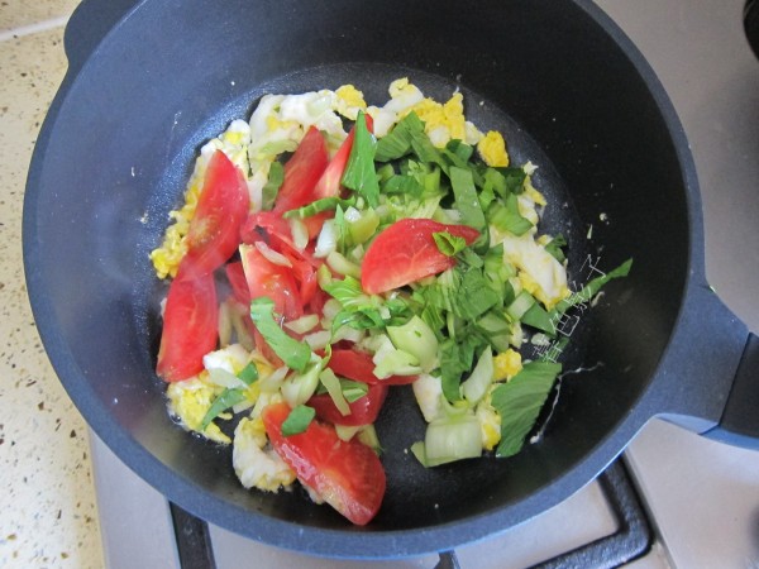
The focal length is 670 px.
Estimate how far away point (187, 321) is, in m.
0.274
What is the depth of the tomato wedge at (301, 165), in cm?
29.8
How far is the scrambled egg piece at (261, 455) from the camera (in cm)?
25.3
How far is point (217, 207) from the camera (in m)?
0.291
